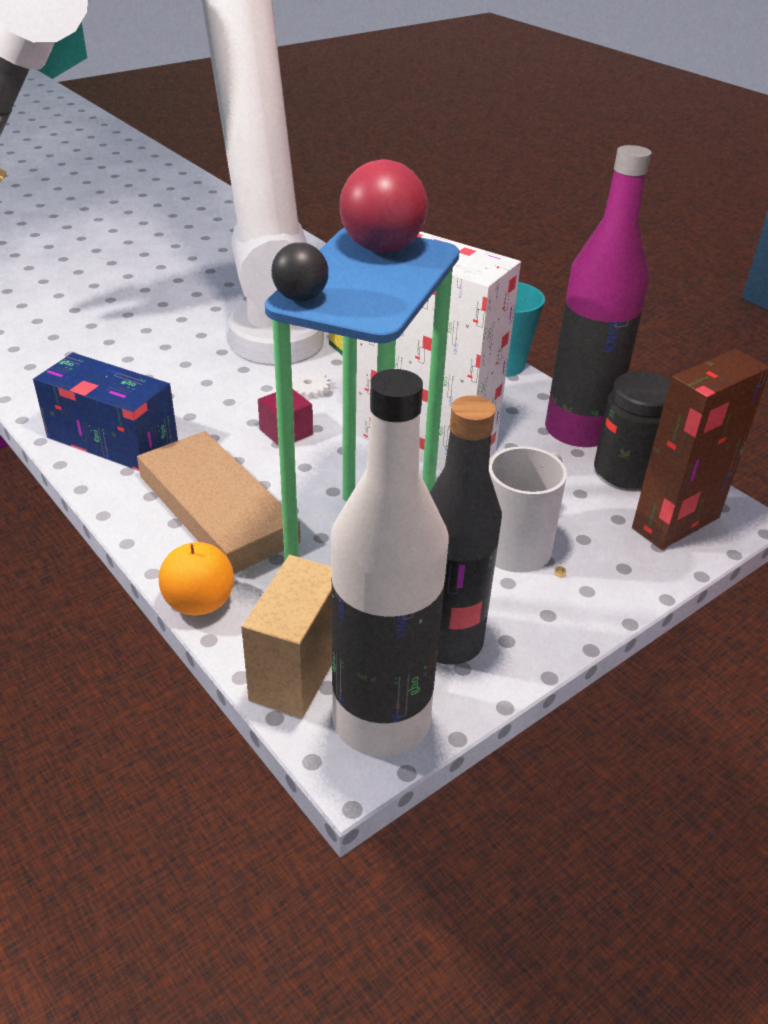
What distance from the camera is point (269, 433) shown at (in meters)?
0.995

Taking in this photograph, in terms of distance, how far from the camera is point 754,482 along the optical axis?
238.2cm

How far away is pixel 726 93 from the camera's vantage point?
501.3 cm

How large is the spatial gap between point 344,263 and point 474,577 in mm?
257

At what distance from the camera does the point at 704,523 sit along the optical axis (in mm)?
906

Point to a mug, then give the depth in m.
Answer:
[527, 509], 0.804 m

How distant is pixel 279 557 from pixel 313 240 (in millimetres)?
693

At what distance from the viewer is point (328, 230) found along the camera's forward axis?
3495 mm

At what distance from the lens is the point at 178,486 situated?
35.01 inches

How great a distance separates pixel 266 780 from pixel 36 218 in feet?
3.304

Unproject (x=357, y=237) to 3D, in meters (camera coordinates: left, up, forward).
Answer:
(0.020, 0.205, 0.700)

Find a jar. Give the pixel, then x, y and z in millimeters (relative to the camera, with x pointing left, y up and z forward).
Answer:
[630, 428], at (-238, 80, 903)

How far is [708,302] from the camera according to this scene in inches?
123.59

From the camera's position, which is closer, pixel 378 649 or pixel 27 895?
pixel 378 649

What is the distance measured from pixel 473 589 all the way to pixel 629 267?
37.2 centimetres

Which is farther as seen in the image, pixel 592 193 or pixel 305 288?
pixel 592 193

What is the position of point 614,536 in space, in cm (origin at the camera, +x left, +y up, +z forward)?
(-22.0, -2.3, 89.5)

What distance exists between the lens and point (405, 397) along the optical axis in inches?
20.51

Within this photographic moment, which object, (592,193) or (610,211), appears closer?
(610,211)
